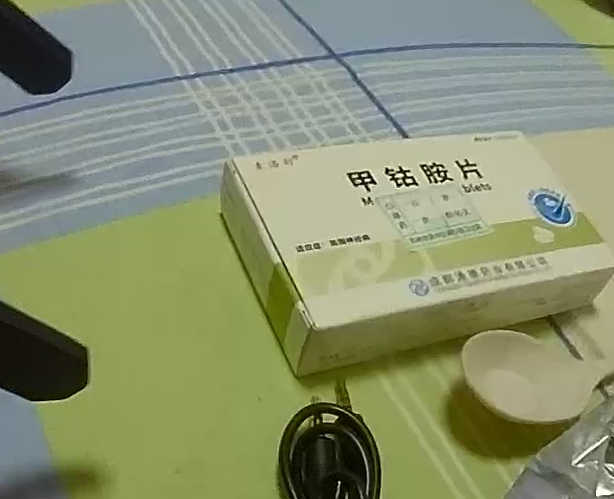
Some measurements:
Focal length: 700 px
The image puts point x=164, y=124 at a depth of 0.262m.
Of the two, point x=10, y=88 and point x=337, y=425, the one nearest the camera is point x=337, y=425.
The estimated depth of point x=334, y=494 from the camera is 0.164m.
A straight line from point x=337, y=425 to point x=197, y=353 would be 0.045m long.
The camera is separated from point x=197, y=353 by 0.195m.
